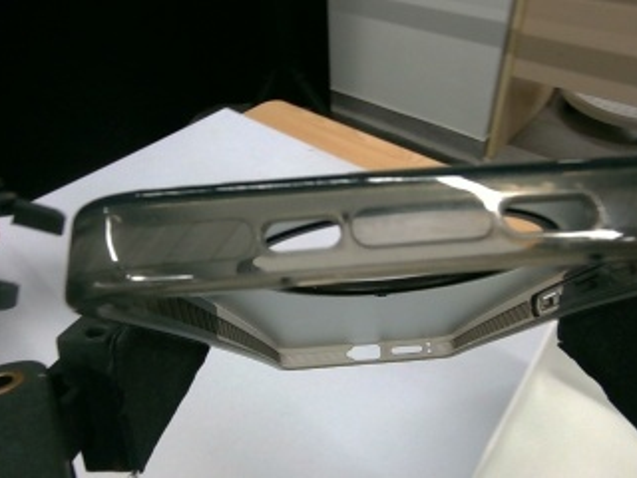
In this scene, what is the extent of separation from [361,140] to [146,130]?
2.922 feet

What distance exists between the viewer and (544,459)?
280 mm

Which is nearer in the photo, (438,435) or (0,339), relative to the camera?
(438,435)

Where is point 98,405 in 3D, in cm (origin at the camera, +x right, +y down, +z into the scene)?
(-3.5, 2.6, 7.0)

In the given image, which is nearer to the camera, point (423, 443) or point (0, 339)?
point (423, 443)

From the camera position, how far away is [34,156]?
1092 millimetres

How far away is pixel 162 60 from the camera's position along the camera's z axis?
123.4 cm

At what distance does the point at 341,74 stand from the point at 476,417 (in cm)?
172.0

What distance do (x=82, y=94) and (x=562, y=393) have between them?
1.21 meters

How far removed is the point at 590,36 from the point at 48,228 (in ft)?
4.50

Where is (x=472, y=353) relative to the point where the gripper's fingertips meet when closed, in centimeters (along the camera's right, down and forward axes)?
(11.0, 8.7, 23.4)

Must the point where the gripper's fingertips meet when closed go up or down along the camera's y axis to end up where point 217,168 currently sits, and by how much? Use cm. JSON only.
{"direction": "up", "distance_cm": 9.9}

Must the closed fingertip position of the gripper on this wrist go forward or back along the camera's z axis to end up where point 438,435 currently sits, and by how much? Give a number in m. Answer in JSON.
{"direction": "forward", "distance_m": 0.190}

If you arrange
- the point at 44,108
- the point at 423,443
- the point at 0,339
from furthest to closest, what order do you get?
1. the point at 44,108
2. the point at 0,339
3. the point at 423,443

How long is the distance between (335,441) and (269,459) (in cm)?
4.7

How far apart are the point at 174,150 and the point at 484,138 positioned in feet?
4.14

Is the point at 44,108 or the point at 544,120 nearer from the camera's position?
the point at 44,108

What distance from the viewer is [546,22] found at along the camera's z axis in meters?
1.21

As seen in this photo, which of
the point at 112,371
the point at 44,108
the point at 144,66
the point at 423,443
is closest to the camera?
the point at 112,371

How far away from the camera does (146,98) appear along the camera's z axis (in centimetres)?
124.9

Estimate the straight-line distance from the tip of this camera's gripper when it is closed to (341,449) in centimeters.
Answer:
23.8

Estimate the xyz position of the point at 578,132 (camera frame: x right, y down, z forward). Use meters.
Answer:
(1.038, -0.426, 1.651)

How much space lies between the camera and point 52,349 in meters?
0.39

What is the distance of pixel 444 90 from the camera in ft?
5.05

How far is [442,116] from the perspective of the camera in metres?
1.61

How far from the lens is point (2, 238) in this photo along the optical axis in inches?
19.88

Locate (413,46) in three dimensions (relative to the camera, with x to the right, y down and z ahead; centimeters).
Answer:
(33.9, -68.6, 151.9)
